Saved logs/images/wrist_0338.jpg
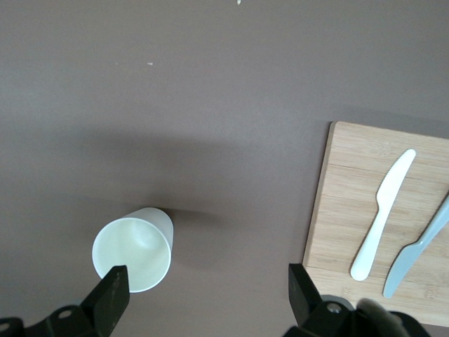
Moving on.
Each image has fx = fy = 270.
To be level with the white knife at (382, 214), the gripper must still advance 7 inches.
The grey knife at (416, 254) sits 12 inches from the gripper's fingertips.
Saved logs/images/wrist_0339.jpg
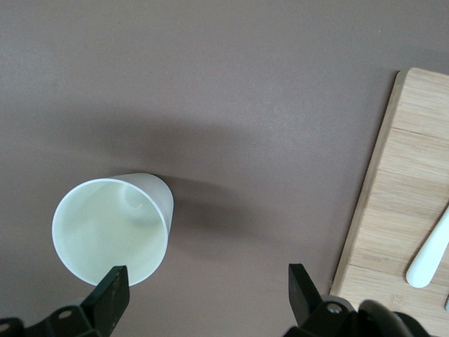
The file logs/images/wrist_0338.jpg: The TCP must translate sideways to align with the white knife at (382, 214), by 8 inches to the right.
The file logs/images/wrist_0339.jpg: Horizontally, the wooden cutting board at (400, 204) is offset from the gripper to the right.
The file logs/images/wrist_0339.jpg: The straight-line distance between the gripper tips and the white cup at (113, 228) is 4 inches.
